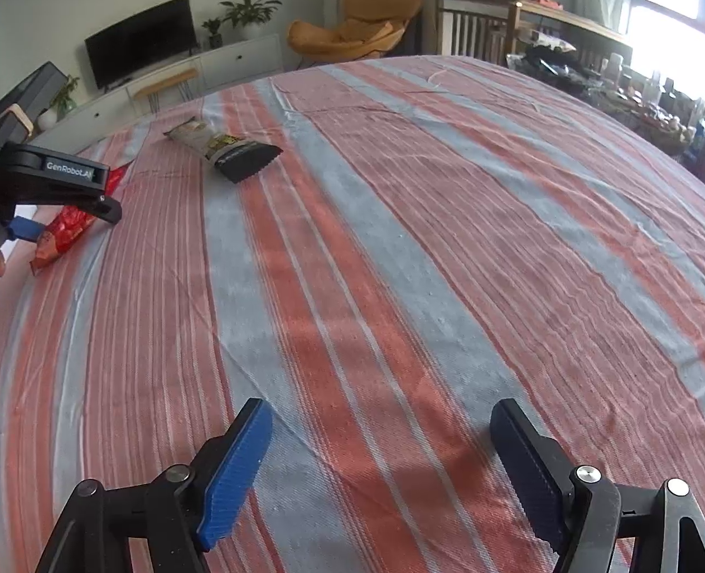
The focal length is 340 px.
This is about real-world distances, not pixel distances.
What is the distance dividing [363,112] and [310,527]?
336 millimetres

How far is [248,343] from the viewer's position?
142 millimetres

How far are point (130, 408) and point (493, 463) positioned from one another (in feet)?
0.494

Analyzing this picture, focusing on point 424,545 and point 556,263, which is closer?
point 424,545

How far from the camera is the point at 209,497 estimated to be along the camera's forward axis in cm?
6.4

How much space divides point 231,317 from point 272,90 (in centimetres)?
39.1

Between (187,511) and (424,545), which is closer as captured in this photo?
(187,511)

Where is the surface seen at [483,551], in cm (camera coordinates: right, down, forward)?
(4.1, 8.4, 8.0)

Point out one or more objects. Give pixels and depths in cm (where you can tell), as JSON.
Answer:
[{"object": "red packet", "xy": [69, 234]}, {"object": "long packet", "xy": [225, 150], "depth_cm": 24.3}, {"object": "TV cabinet", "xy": [244, 57], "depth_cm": 209.3}, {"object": "orange chair", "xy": [353, 27], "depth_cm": 172.3}]

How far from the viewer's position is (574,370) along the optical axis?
11.9 cm

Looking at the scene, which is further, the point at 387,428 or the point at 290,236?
the point at 290,236

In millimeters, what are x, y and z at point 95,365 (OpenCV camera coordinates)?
(-135, 37, 139)

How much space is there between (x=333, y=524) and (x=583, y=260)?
0.178 m

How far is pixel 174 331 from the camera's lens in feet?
0.492

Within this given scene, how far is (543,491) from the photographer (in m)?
0.064

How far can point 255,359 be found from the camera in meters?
0.136

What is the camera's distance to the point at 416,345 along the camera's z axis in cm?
13.5

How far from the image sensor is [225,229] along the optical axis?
198 mm
